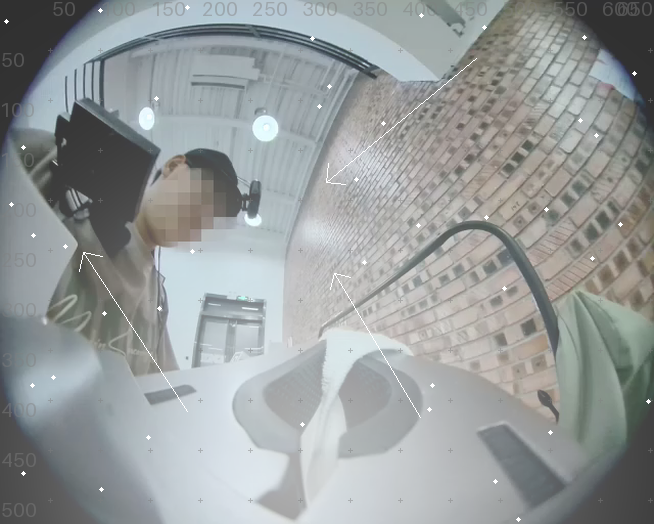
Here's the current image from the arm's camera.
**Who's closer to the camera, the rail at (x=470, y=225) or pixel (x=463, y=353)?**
The rail at (x=470, y=225)

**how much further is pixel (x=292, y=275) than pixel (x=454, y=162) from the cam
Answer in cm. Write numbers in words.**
Three hundred twenty-seven centimetres

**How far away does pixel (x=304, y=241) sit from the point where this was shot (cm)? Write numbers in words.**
Three hundred eight centimetres

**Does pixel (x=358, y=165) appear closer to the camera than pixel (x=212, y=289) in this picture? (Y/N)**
Y

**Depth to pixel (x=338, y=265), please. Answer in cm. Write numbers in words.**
One hundred fifty-one centimetres

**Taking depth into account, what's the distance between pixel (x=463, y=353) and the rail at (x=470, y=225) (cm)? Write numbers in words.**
Fifty centimetres

